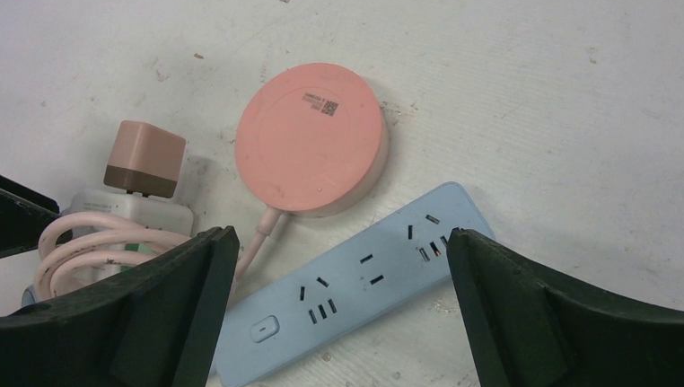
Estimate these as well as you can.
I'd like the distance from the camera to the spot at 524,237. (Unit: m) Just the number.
0.215

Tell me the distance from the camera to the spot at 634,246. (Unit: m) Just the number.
0.196

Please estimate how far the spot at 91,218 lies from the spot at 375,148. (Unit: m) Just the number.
0.158

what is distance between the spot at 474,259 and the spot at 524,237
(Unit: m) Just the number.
0.111

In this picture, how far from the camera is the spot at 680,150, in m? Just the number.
0.201

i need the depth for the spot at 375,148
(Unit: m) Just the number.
0.229

